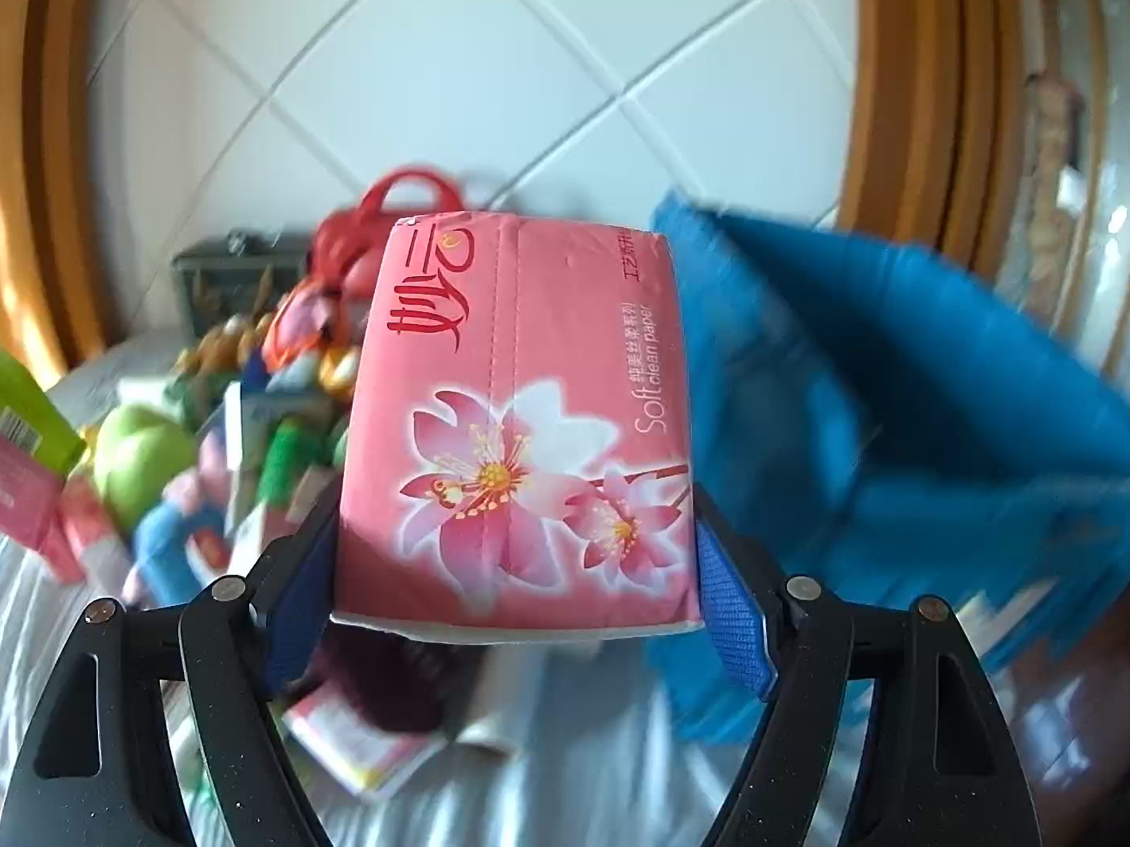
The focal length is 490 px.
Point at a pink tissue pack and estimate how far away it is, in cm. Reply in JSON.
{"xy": [515, 496], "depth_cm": 9.9}
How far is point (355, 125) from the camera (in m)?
0.716
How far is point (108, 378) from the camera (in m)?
0.653
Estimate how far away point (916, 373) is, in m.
0.483
